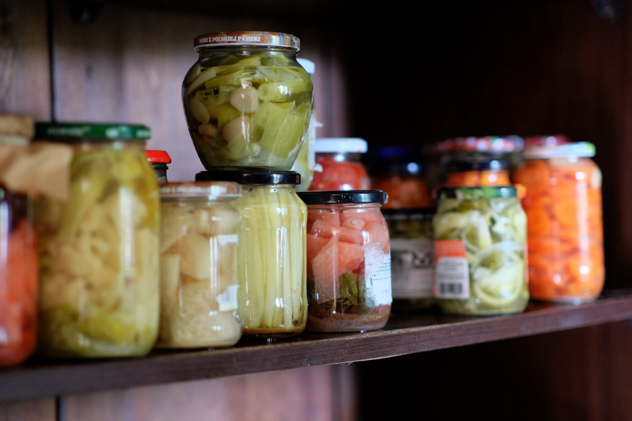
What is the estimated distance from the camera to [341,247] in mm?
760

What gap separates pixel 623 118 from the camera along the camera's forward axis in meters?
1.13

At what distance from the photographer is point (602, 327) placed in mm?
1130

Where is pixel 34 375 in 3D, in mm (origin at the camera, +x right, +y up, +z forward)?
(-235, -138, 531)

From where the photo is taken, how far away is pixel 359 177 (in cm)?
97

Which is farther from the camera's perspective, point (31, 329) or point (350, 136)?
point (350, 136)

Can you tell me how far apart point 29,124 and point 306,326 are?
39 cm

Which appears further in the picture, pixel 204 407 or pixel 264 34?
pixel 204 407

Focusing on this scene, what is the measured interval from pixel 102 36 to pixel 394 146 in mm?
605

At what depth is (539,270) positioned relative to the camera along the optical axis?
106 cm

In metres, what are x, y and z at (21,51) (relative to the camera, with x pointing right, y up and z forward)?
(-0.47, 0.26, 1.02)

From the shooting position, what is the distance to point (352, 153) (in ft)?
3.25

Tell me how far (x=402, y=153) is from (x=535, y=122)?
32cm

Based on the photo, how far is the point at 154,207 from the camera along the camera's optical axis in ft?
2.00

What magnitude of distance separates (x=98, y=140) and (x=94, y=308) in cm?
15

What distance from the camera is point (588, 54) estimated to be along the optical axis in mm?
1169

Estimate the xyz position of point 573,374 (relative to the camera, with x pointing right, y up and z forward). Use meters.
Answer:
(0.47, -0.30, 1.16)

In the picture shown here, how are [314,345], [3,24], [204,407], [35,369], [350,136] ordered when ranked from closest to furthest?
[35,369] → [314,345] → [3,24] → [204,407] → [350,136]

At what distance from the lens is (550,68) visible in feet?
4.00

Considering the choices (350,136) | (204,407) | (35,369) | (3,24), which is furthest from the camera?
(350,136)

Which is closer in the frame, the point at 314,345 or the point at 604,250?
the point at 314,345

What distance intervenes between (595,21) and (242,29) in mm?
665

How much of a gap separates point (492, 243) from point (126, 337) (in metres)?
0.54
